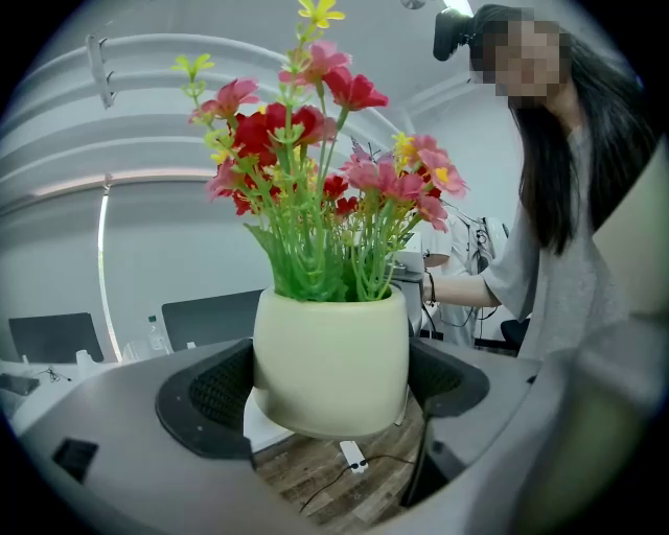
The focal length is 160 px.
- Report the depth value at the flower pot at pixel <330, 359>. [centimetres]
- 5.6 centimetres
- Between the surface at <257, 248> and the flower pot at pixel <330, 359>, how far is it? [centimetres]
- 106.9 centimetres
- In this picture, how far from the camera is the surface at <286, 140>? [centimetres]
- 5.0 centimetres
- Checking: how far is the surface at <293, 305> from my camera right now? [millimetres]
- 60 millimetres
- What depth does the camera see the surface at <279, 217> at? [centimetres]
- 6.6 centimetres
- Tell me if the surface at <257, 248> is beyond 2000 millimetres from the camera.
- nope
